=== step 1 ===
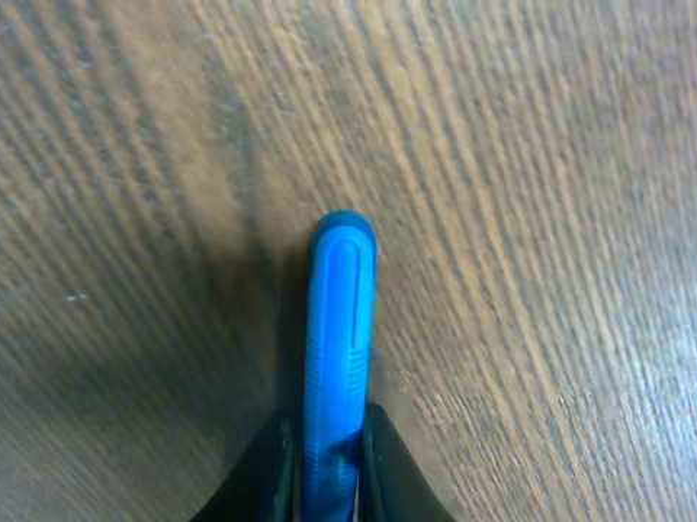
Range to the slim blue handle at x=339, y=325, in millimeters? 76 mm
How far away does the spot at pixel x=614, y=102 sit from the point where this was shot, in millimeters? 74 mm
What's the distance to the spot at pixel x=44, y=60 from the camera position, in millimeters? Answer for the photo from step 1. 69 mm
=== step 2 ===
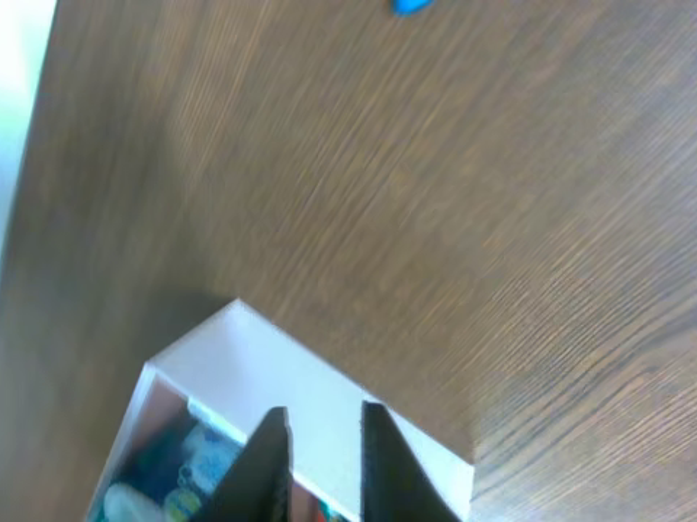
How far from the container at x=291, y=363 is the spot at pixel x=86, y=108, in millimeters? 233 mm
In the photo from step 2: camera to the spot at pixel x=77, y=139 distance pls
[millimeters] 335 mm
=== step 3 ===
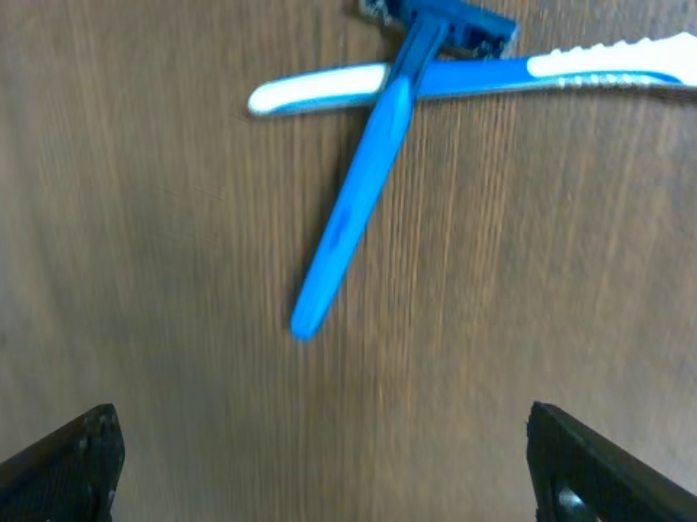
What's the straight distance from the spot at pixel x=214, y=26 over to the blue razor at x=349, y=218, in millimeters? 81 mm
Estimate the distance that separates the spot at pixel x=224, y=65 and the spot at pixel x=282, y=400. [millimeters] 132 mm
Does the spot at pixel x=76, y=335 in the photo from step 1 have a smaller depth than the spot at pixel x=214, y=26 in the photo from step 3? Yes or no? yes
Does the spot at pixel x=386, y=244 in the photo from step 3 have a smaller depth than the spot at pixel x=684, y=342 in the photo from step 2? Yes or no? yes
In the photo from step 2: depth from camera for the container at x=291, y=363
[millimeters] 297 mm
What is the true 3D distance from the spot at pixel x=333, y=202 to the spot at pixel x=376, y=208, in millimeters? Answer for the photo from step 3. 15 mm
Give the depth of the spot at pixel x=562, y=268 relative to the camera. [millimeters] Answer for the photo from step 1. 85 mm
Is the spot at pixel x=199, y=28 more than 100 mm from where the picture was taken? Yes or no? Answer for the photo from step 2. yes
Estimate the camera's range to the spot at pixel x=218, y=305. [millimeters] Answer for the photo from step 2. 334 mm
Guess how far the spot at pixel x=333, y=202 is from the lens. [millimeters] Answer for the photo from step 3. 162 mm
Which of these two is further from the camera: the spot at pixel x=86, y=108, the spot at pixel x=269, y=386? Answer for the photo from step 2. the spot at pixel x=86, y=108
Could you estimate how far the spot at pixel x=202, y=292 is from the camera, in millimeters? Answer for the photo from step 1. 86 mm
